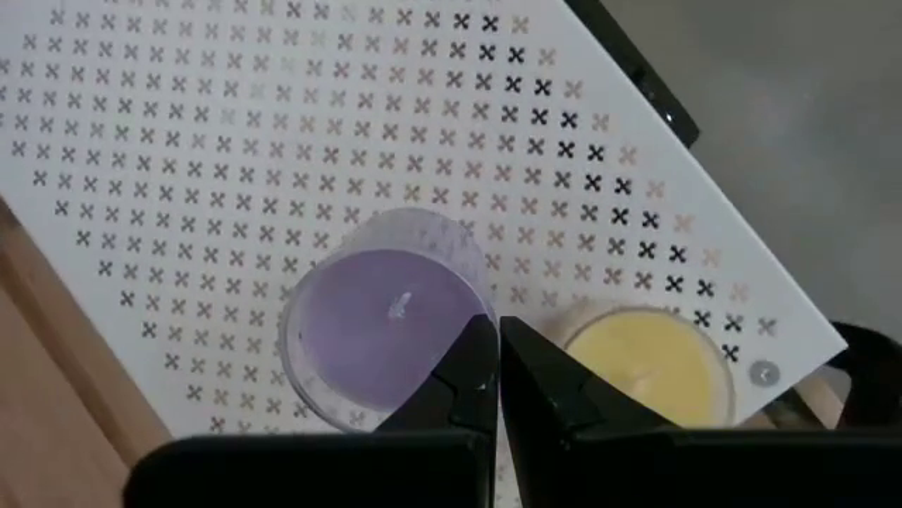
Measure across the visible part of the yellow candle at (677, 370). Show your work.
Real size ≈ 4.3 cm
Opposite edges: (595, 321), (728, 401)
Apparent size = √((728 − 595)² + (401 − 321)²) = 155 px
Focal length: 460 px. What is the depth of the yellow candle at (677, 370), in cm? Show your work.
Depth = focal length × real size ÷ apparent size = 460 × 4.3 ÷ 155 = 12.8 cm
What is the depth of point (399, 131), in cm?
17.3
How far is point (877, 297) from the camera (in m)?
1.108
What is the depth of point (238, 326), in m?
0.179
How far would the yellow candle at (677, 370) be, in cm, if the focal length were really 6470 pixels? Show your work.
Depth = focal length × real size ÷ apparent size = 6470 × 4.3 ÷ 155 = 179.5 cm
